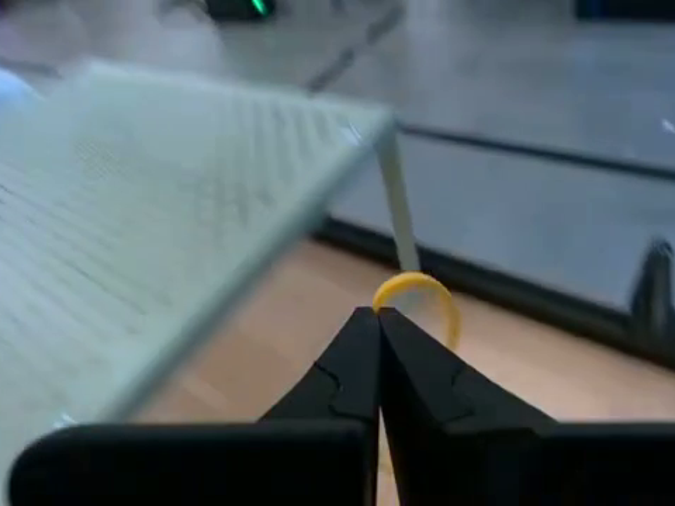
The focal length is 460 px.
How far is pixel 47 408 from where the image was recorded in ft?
0.512

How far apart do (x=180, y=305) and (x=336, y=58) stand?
2479 mm

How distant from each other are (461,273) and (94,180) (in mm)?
249

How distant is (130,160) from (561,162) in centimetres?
159.0

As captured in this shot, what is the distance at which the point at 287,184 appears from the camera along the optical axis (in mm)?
214

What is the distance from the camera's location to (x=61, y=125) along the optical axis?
32.0 centimetres

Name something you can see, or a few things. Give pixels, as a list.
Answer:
- yellow rubber band [416,293]

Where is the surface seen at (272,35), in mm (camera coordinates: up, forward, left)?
(1339, 2802, 404)

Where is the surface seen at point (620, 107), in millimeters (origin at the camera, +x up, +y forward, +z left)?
(541, 1684, -1052)

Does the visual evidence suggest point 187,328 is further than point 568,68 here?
No

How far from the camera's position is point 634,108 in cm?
166.0

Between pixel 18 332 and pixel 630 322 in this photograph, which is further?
pixel 630 322

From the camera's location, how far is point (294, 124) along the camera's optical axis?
248 mm

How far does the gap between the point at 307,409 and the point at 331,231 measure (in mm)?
341

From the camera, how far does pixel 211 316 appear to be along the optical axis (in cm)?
17.0

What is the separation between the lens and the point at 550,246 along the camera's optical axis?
1.326 meters

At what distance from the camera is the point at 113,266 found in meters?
0.202

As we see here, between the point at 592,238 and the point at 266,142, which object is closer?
the point at 266,142
